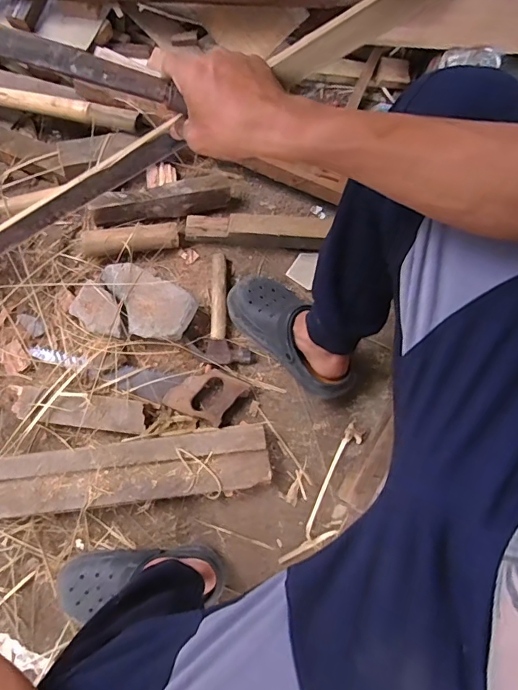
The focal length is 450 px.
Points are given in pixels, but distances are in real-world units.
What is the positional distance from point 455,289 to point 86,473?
0.627 meters

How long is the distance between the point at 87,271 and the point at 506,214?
716 mm

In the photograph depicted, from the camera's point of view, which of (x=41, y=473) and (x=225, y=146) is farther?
(x=41, y=473)

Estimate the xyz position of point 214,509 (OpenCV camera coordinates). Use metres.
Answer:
(-0.087, 0.291, 0.813)

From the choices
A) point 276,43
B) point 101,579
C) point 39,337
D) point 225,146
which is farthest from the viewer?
point 276,43

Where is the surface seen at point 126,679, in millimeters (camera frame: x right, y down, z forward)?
(-97, 236, 319)

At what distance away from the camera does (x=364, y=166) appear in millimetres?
356

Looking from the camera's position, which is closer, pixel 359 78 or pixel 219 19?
pixel 219 19

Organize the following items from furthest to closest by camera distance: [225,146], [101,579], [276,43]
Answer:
1. [276,43]
2. [101,579]
3. [225,146]

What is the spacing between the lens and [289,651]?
1.164ft

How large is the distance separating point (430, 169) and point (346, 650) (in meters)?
0.370

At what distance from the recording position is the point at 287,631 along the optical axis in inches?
14.21

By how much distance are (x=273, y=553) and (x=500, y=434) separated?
502 millimetres

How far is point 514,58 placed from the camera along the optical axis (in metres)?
0.908

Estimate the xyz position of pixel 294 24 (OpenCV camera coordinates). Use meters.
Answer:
(0.066, -0.666, 0.914)

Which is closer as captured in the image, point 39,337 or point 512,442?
point 512,442

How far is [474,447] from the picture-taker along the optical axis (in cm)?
44.0

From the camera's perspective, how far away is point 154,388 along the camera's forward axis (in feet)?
2.654

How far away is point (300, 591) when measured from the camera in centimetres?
38.3

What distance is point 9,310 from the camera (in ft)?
2.713

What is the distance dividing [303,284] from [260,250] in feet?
0.358

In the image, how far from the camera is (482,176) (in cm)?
34.3

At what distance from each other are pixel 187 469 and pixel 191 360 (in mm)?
199
